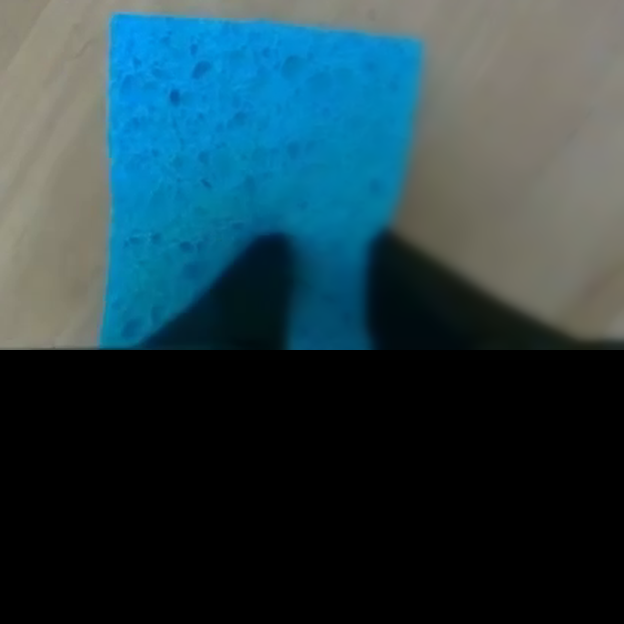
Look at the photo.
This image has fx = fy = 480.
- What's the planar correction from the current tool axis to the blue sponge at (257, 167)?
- 0.5 inches to the left / 0.9 inches up
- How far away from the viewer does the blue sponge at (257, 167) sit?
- 3.5 inches
